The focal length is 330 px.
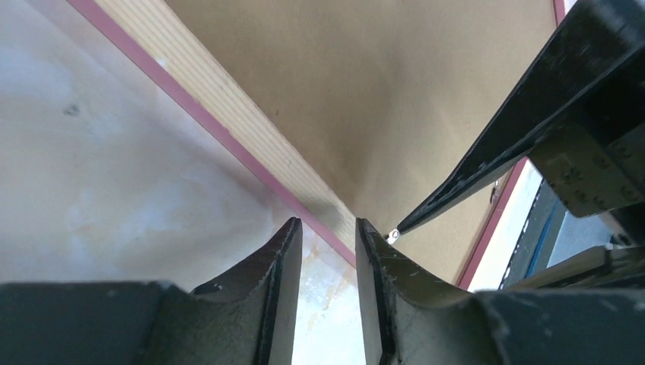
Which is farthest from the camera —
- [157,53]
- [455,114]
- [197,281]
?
[455,114]

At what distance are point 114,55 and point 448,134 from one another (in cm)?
19.8

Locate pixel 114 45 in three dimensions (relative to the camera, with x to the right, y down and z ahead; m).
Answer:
(-0.070, -0.045, 0.106)

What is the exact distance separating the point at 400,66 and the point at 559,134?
3.42 inches

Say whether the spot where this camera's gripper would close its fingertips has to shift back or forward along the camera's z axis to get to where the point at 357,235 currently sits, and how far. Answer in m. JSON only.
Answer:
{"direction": "back", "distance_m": 0.022}

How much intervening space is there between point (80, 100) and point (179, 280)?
7.4cm

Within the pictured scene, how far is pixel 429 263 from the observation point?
242 millimetres

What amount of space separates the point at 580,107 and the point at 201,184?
5.66 inches

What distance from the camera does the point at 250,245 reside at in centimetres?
15.1

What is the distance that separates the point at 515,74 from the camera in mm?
286

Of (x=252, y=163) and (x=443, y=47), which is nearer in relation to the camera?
(x=252, y=163)

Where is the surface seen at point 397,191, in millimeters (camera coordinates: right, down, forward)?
(43, 5, 202)

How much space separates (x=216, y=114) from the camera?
0.114 metres

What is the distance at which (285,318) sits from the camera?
8.6cm

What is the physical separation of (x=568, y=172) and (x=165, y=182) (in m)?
0.171

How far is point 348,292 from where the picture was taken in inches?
7.93

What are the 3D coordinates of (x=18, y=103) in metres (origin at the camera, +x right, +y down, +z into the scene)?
(-0.089, -0.023, 0.094)

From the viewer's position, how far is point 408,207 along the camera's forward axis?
0.212 metres

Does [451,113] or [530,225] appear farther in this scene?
[530,225]

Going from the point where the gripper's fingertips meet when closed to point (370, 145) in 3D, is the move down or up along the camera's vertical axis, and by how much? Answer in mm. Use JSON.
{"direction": "up", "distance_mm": 40}

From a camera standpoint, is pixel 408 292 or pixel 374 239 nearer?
pixel 408 292

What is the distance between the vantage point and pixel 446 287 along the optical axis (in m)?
0.075

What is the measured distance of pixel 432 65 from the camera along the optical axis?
20.5 cm

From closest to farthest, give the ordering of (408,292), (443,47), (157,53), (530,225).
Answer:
1. (408,292)
2. (157,53)
3. (443,47)
4. (530,225)

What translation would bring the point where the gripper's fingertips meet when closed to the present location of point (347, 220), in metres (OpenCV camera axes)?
(0.010, -0.001, 0.009)

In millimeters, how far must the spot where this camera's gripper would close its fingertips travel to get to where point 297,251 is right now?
33

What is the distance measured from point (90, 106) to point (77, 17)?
0.027 metres
